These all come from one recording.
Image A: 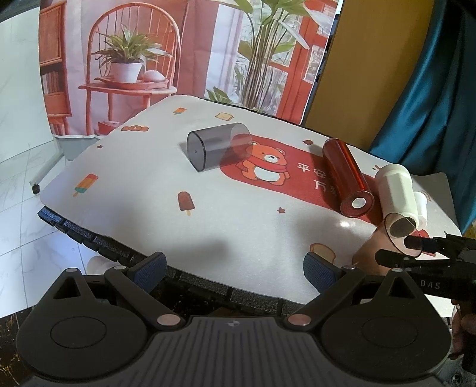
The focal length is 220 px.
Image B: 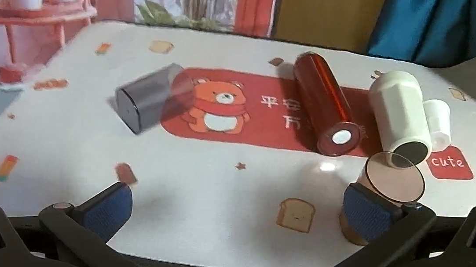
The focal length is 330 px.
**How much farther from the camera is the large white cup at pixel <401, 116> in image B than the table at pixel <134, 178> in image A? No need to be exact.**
10 cm

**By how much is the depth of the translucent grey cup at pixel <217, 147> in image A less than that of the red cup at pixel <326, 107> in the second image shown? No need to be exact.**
11 cm

